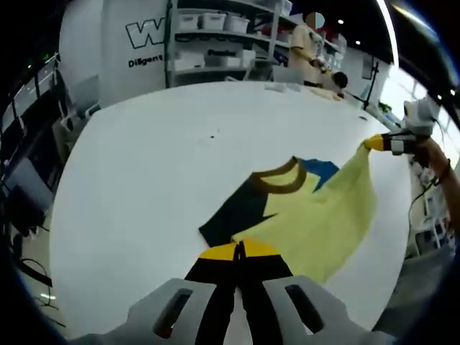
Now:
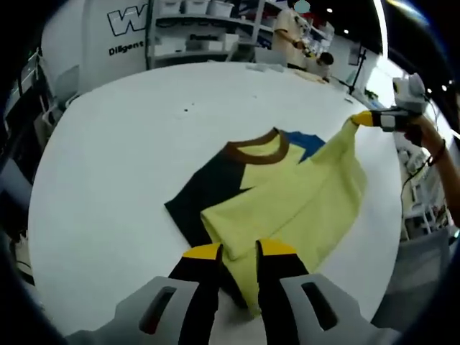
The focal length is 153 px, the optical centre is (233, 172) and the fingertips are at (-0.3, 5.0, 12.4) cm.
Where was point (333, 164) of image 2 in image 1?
[346, 189]
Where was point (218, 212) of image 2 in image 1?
[246, 237]
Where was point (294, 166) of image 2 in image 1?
[310, 194]
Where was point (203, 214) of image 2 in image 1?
[233, 238]
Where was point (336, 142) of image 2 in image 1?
[349, 168]
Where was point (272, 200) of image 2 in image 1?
[290, 226]
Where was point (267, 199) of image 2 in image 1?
[286, 225]
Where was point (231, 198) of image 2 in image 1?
[256, 225]
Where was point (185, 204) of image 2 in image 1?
[217, 229]
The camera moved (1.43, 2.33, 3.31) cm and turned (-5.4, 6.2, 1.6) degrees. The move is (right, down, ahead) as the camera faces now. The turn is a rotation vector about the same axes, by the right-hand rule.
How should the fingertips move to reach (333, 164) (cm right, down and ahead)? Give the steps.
Same point in image 1: (346, 189)
Lens distortion: too large to triangulate
Depth ≈ 26.3 cm
Right of the camera ≈ 20.5 cm
Down from the camera ≈ -1.6 cm
Offset = (right, down, depth) - fingertips = (20.5, -1.6, 26.3) - (-0.3, 5.0, 12.4) = (20.8, -6.6, 13.9) cm
If I closed now, would that point be between the fingertips? no
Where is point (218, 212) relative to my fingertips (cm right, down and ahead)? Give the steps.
Same point in image 1: (246, 237)
Lens distortion: too large to triangulate
Depth ≈ 16.2 cm
Right of the camera ≈ -1.7 cm
Down from the camera ≈ 4.4 cm
Offset = (right, down, depth) - fingertips = (-1.7, 4.4, 16.2) - (-0.3, 5.0, 12.4) = (-1.4, -0.6, 3.8) cm
If I closed now, would that point be between the fingertips? no
